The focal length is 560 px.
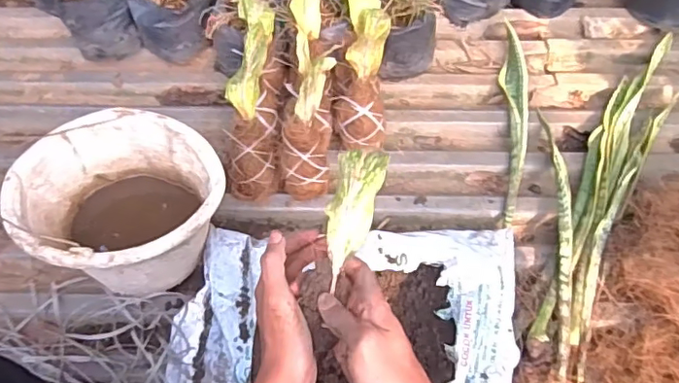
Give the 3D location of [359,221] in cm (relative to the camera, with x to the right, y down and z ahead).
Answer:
(1.7, 2.5, 46.4)

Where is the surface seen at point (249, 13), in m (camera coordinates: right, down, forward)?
(-0.134, -0.264, 0.827)

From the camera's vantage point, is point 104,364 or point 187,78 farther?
point 187,78

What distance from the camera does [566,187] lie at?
797mm

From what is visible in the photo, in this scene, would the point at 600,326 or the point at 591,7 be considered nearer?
the point at 600,326

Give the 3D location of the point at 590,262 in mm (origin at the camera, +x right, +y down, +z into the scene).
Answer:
(338, 96, 751)

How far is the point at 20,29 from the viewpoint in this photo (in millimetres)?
1040

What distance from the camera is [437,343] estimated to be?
2.274 feet

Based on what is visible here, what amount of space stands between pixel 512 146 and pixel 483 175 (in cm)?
6.3

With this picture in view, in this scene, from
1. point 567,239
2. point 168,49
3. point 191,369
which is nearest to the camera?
point 191,369

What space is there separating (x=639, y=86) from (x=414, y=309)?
21.00 inches

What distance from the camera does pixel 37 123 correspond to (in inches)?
36.00

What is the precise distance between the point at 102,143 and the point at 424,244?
450mm

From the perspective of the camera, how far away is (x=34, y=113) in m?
0.912

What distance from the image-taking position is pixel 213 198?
67.2 centimetres

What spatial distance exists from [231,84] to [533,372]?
1.811ft

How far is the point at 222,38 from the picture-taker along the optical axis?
87.8 cm

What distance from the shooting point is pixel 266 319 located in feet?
1.476

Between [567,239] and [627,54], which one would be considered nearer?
[567,239]

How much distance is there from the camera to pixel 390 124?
901mm

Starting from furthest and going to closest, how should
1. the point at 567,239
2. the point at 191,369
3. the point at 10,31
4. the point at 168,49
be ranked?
the point at 10,31 → the point at 168,49 → the point at 567,239 → the point at 191,369

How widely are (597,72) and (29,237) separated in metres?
0.900

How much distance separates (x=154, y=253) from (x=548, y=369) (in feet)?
1.630
